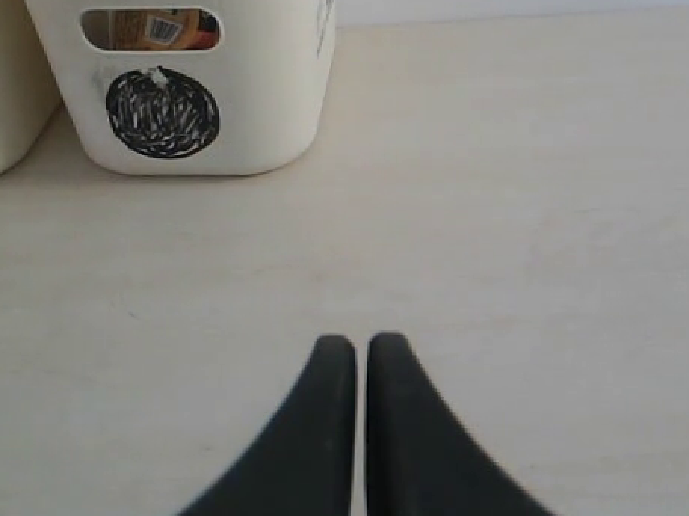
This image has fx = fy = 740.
Distance of the spot at (473,302) from the lens?
Answer: Roughly 0.379 m from the viewpoint.
In this picture, how far from the camera is the spot at (263,343)?
Answer: 0.367 m from the camera.
camera to the spot at (50,376) distance pls
Answer: The depth is 0.361 m.
Which has more distance from the camera: the spot at (330,314) or the spot at (334,38)?
Answer: The spot at (334,38) is the farther one.
